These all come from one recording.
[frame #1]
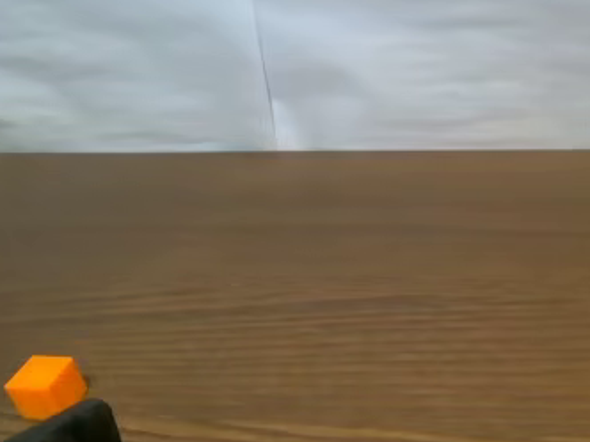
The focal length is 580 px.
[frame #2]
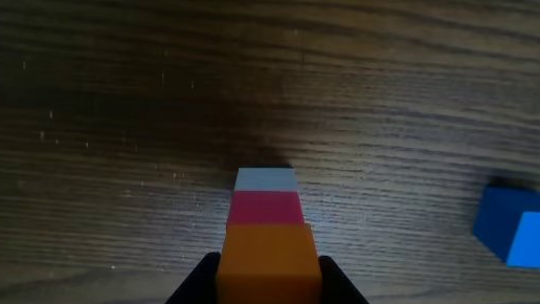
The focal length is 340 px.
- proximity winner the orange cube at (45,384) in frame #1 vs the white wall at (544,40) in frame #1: orange cube
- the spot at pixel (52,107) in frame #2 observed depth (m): 0.15
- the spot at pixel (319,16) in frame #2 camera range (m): 0.14
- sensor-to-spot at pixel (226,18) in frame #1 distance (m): 0.62
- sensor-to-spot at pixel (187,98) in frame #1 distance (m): 0.68
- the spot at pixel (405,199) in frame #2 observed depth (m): 0.16
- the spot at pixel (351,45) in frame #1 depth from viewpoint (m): 0.60
